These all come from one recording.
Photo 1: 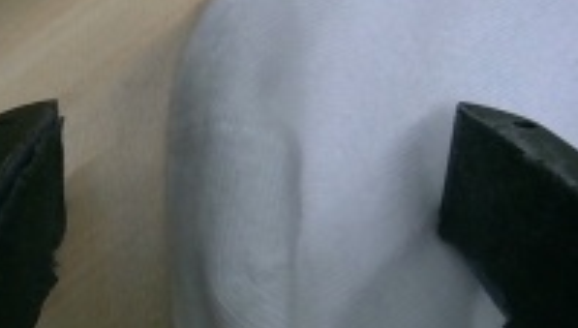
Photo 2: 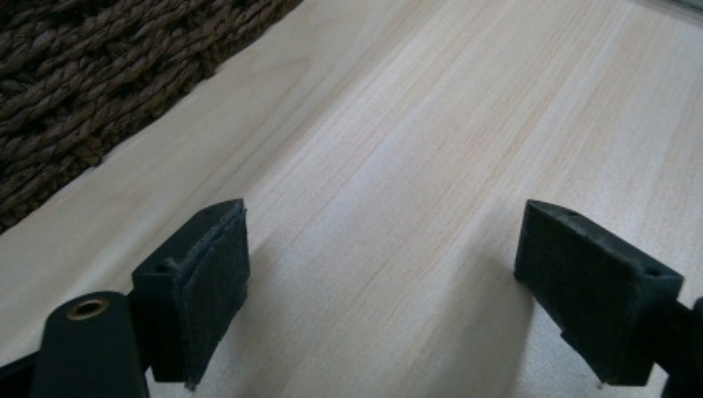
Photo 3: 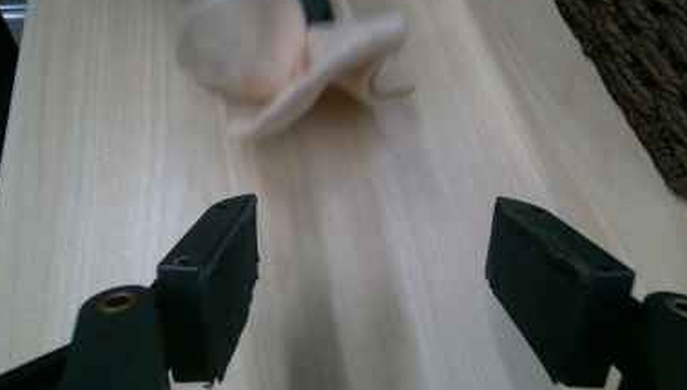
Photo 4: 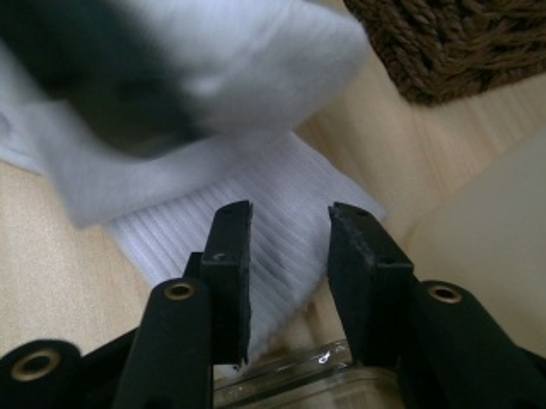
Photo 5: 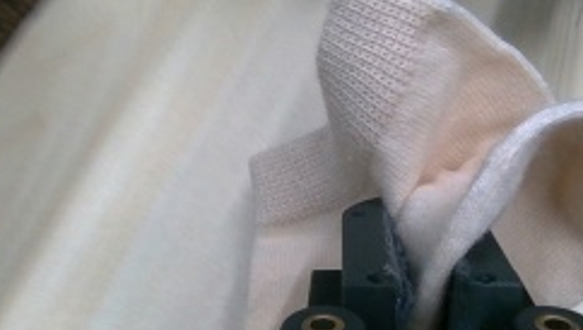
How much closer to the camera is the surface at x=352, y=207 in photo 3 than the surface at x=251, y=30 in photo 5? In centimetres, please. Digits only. 3.1
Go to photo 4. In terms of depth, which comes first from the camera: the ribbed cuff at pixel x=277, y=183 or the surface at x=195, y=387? surface at x=195, y=387
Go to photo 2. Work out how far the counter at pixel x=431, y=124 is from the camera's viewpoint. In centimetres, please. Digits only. 13.0
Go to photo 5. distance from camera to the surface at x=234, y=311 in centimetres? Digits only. 13.4
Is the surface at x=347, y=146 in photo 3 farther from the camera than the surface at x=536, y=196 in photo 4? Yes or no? yes
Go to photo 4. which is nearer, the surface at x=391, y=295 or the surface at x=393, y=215 surface at x=391, y=295
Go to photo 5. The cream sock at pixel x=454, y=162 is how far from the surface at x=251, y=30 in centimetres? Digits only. 10.6
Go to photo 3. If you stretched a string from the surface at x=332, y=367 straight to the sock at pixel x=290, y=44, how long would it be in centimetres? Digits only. 10.5
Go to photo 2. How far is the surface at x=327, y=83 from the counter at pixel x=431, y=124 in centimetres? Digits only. 4.3
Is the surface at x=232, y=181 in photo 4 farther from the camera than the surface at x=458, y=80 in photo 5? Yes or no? yes
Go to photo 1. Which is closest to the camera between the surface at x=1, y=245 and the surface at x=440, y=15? surface at x=1, y=245
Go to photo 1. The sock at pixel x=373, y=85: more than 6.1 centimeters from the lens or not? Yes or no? yes
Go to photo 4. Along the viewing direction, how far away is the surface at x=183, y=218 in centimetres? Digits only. 11.1
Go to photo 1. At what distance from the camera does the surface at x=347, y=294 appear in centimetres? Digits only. 9.2
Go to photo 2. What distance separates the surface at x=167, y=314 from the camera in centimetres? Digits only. 6.0
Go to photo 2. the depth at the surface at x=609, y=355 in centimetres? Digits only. 6.7
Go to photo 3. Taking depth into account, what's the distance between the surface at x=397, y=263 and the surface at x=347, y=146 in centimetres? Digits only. 5.2
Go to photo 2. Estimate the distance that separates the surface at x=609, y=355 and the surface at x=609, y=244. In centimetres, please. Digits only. 2.1
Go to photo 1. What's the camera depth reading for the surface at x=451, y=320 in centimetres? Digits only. 9.3
